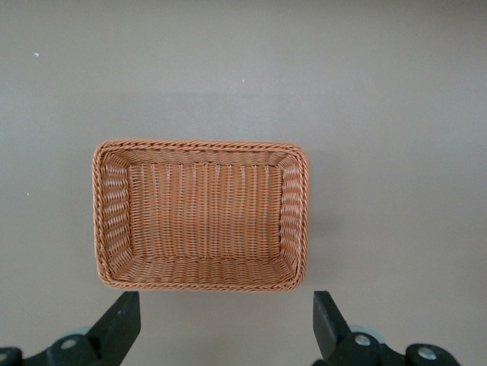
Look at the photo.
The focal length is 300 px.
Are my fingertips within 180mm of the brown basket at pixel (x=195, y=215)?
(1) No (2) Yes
(1)
